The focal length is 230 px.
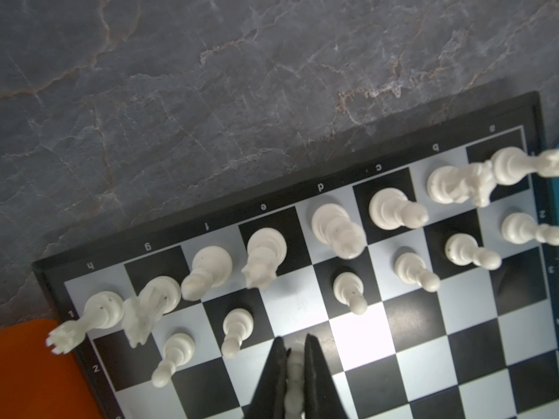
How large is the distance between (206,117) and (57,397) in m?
0.16

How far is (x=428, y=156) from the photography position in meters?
0.12

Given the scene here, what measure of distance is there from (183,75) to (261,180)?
0.07 m

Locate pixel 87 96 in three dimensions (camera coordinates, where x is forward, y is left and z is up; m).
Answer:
(0.137, 0.104, 0.058)

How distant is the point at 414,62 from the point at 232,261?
0.476 ft

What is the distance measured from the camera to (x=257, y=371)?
133 millimetres

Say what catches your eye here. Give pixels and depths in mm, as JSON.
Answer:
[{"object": "white pawn", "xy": [295, 381], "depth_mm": 73}]

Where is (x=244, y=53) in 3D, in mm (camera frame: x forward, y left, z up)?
(132, 19, 80)

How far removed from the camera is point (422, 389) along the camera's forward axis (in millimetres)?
132

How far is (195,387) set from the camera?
135 millimetres

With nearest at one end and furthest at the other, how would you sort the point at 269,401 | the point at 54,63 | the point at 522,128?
the point at 269,401
the point at 522,128
the point at 54,63

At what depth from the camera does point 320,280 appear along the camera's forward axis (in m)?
0.13

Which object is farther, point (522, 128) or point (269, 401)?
point (522, 128)

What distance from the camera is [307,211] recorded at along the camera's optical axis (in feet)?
0.40

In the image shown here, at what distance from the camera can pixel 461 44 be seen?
0.415 feet

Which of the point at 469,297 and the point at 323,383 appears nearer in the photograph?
the point at 323,383

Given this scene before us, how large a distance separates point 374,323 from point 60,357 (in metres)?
0.18

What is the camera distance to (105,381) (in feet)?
0.45
